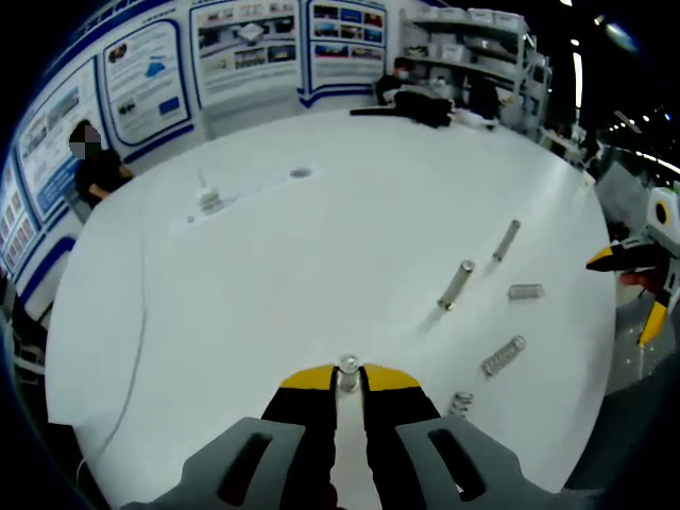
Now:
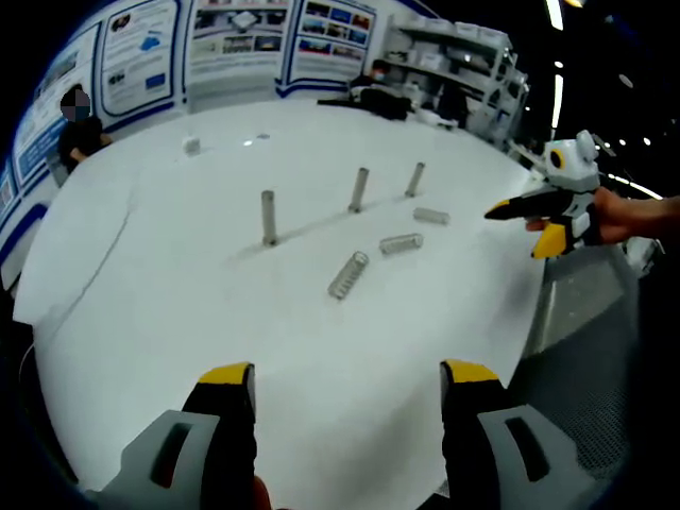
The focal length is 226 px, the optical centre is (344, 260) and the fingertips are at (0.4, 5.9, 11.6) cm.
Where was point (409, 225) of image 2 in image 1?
[506, 313]
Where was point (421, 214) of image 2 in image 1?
[516, 292]
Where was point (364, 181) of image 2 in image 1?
[464, 279]
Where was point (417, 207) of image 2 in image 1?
[511, 285]
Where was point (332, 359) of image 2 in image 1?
out of view
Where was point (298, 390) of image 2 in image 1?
out of view
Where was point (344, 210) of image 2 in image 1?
[435, 307]
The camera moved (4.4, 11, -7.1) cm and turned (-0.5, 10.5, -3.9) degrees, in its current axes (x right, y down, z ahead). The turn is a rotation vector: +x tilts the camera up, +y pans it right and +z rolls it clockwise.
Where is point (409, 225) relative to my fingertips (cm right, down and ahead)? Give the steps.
In image 1: (506, 313)
Lens distortion: too large to triangulate
Estimated depth ≈ 28.6 cm
Right of the camera ≈ 8.6 cm
Down from the camera ≈ -4.5 cm
From the fingertips = (right, down, depth) − fingertips = (8.6, -4.5, 28.6) − (0.4, 5.9, 11.6) = (8.2, -10.4, 17.0) cm
Between the fingers? no
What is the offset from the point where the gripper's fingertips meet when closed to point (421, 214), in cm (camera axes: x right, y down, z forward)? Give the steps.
In image 1: (516, 292)
Lens distortion: too large to triangulate
Estimated depth ≈ 29.6 cm
Right of the camera ≈ 10.7 cm
Down from the camera ≈ -6.4 cm
From the fingertips = (right, down, depth) − fingertips = (10.7, -6.4, 29.6) − (0.4, 5.9, 11.6) = (10.3, -12.3, 18.0) cm
Between the fingers? no
